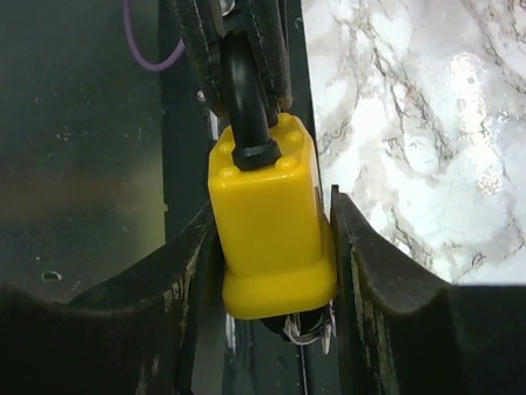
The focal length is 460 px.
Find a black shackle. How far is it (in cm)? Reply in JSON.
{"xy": [238, 93], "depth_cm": 9.9}
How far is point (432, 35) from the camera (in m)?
0.426
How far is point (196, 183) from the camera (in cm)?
45.4
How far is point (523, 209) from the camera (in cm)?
37.4
